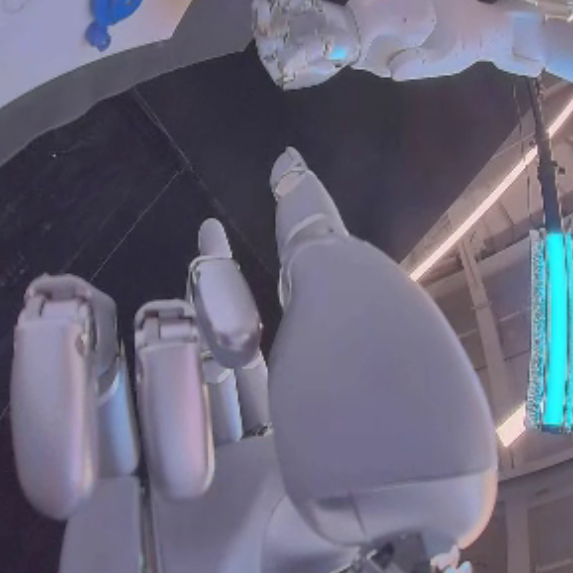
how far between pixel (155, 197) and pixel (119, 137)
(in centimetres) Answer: About 18.9 cm, straight-line.
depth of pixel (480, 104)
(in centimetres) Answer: Approximately 100.5 cm.
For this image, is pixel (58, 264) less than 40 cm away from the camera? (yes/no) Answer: no
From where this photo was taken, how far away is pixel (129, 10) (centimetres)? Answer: That's 16.9 cm.
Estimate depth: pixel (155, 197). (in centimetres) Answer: The depth is 77.2 cm.
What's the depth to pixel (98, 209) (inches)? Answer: Estimated at 24.9 in.
